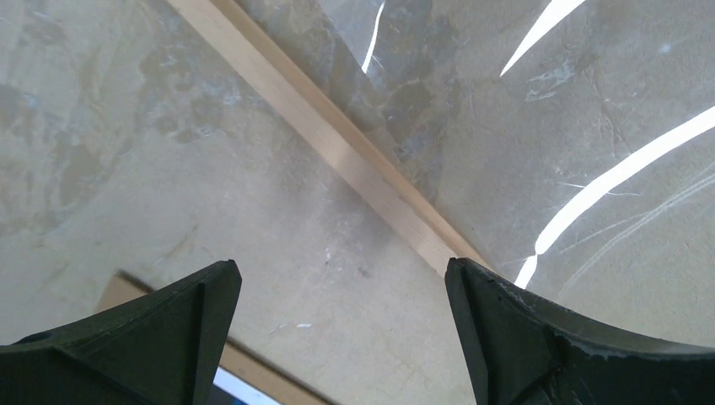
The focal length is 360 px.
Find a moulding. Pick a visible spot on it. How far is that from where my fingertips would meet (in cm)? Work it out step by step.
Where the fingertips would meet: at (343, 267), depth ≈ 14.8 cm
Moulding: at (338, 152), depth ≈ 19.2 cm
Forward = object depth - fingertip depth = 19.2 - 14.8 = 4.4 cm
Right of the fingertips ≈ -0.5 cm
Down from the fingertips ≈ -5.3 cm
Distance = sqrt(forward^2 + right^2 + down^2) = sqrt(4.4^2 + (-0.5)^2 + (-5.3)^2) = 6.9 cm
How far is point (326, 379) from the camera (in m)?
0.236
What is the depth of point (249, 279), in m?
0.220
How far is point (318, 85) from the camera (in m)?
0.183
